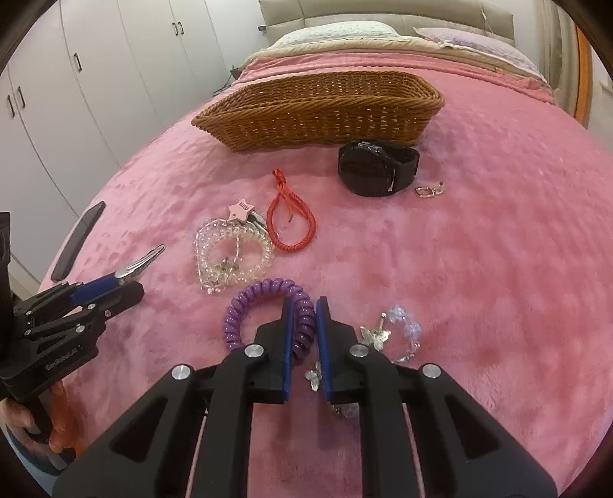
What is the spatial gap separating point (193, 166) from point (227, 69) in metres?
1.997

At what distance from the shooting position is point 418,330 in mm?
105

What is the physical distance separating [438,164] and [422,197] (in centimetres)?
6.0

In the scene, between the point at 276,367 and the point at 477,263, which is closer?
the point at 276,367

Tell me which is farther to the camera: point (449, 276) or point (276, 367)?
point (449, 276)

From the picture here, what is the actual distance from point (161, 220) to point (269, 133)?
0.492 feet

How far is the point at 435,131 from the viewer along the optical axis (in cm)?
23.6

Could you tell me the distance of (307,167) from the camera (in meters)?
0.217

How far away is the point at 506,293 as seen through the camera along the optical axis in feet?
0.334

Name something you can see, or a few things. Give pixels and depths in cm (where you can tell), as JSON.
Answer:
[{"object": "purple coil hair tie", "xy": [264, 307]}, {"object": "wicker basket", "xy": [321, 111], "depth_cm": 19.4}, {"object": "pink star charm", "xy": [241, 208], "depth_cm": 18.5}, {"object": "red cord bracelet", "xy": [291, 221]}, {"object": "butterfly bead bracelet", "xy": [399, 333]}, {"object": "small ring", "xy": [426, 191]}]

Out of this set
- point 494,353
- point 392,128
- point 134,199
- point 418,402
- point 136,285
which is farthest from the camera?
point 134,199

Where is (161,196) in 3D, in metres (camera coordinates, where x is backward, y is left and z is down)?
(-0.250, 0.179, -0.065)

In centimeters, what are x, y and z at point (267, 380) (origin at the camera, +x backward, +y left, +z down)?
(-7.0, 1.3, 4.4)

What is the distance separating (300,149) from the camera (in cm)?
24.5

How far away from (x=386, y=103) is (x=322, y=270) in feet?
0.507

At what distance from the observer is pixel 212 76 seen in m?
1.401

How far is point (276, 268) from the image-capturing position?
0.489ft

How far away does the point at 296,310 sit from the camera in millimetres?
120
